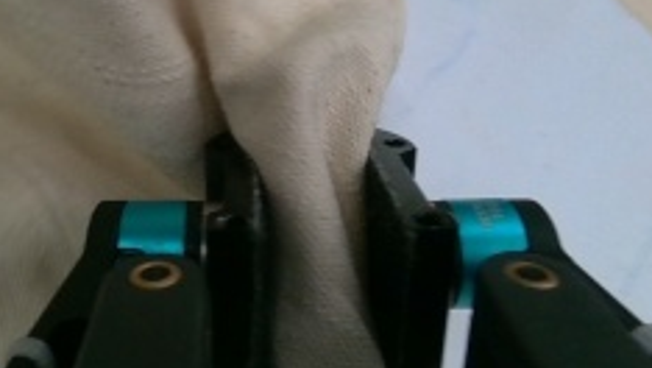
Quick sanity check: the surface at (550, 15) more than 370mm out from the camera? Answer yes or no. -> no
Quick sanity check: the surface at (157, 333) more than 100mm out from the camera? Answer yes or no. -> no
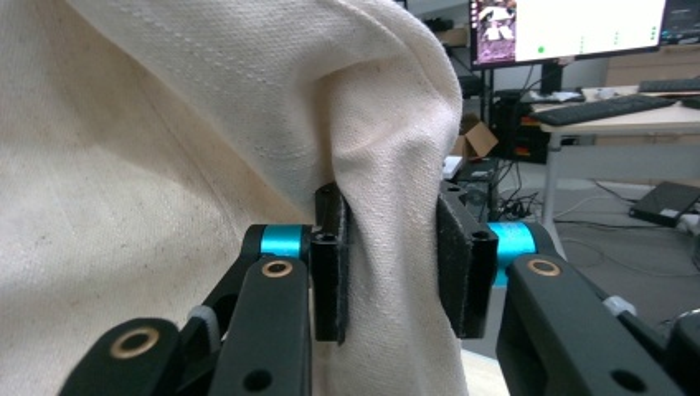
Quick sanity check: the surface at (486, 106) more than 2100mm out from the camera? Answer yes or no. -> yes
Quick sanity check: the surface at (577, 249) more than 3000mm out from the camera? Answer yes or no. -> no
